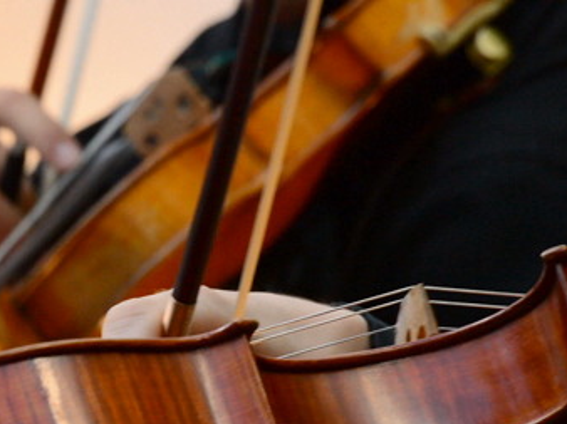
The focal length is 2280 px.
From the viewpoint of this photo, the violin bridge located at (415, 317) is 30.1 inches away.
